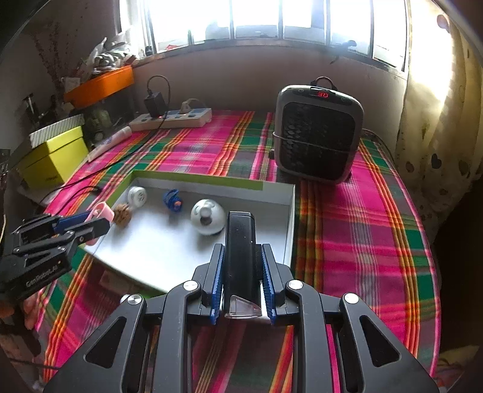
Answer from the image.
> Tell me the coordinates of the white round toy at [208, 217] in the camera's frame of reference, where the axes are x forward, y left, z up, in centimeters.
(20.3, 3.4, -1.6)
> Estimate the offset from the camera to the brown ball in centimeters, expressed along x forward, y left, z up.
(21.0, 15.3, -1.6)
